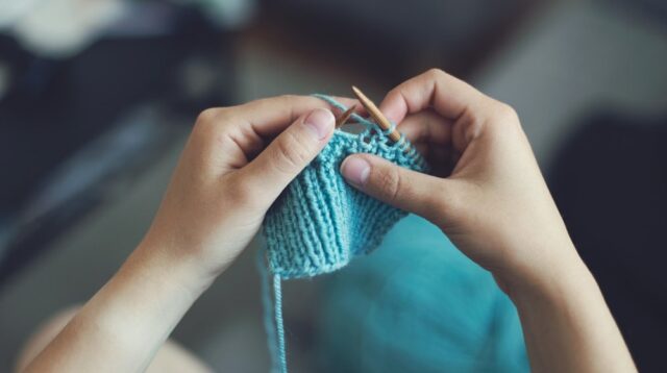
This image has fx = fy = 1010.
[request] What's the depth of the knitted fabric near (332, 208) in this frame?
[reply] roughly 22 inches
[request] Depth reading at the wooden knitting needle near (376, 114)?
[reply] roughly 21 inches
